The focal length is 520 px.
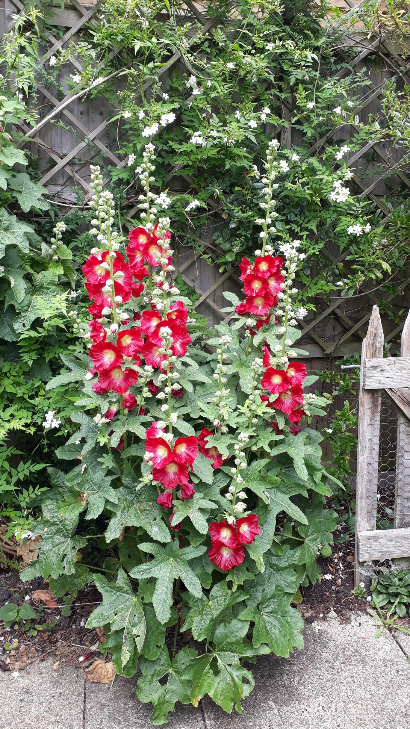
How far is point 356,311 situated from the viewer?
3.15 meters

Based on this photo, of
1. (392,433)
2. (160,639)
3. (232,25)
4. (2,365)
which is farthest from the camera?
(392,433)

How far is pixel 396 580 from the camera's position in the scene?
2362 millimetres

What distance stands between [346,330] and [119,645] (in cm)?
214

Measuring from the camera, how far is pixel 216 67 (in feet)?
8.13

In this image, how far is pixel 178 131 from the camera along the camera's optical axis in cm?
259

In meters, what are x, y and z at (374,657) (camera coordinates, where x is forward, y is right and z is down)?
(2.05, 0.66, 1.15)

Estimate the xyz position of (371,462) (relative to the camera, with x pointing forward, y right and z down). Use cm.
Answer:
(240, 76, 45)

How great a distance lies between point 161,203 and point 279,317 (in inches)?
33.8

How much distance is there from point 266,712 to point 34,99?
8.39 ft

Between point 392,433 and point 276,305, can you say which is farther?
point 392,433

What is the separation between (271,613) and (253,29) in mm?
2645

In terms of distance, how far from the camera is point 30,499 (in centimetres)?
221

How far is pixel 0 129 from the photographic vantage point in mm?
2097

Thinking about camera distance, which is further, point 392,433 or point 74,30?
point 392,433

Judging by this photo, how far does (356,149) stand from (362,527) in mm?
1999

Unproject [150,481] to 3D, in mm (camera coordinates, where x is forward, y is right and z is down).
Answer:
(1714, -177, 383)

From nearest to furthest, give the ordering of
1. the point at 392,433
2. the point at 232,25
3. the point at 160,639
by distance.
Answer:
the point at 160,639, the point at 232,25, the point at 392,433

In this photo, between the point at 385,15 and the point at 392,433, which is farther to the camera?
the point at 392,433

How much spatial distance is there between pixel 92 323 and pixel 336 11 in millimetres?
2153

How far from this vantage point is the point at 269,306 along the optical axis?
76.1 inches

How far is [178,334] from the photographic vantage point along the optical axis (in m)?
1.70

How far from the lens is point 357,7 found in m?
2.68
